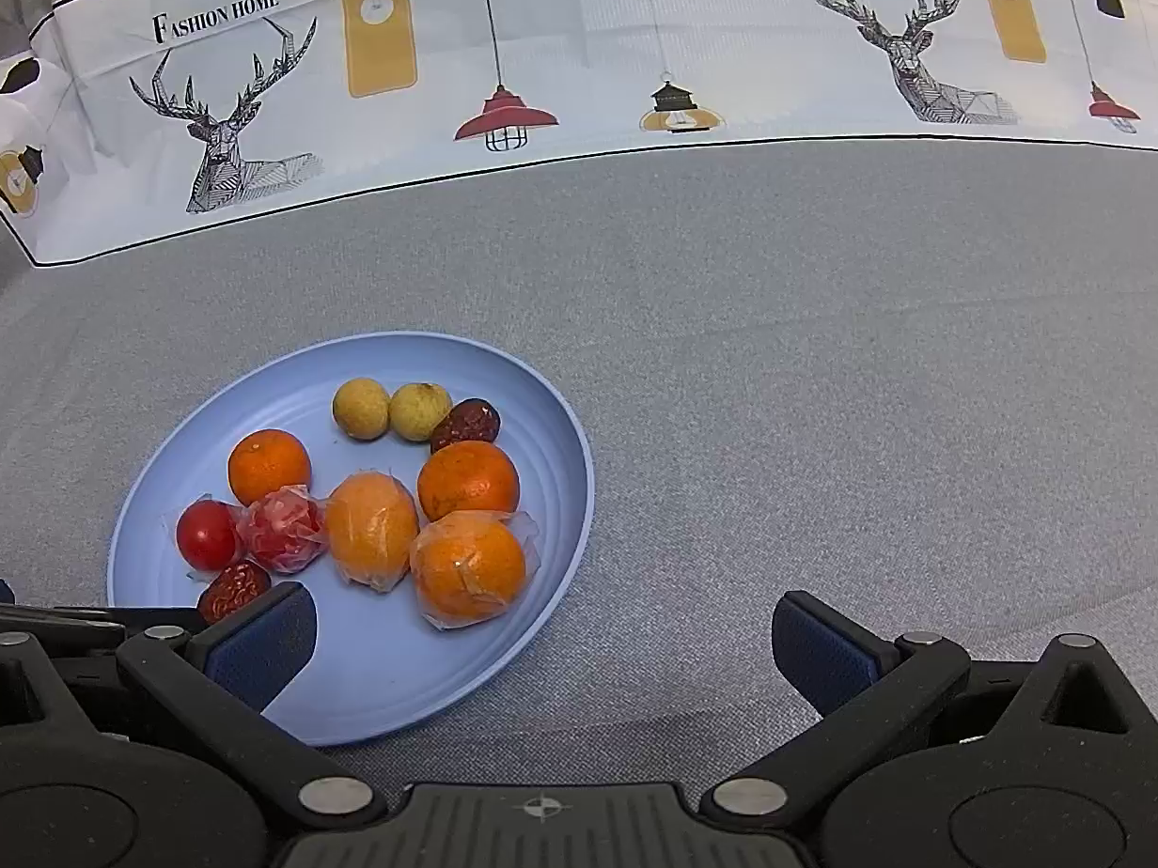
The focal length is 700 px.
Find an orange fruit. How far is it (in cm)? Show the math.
Position in the image: (469, 473)
Edges: (417, 484), (516, 473)
Apparent size = sqrt((516 - 417)**2 + (484 - 473)**2) = 100 px
Actual size ~ 3.6 cm
Depth = focal length * actual size / apparent size = 700 * 3.6 / 100 = 25.2 cm
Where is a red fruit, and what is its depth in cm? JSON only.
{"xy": [209, 525], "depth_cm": 25.0}
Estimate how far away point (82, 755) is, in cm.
5.4
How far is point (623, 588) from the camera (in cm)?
24.2
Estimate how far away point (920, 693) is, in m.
0.07
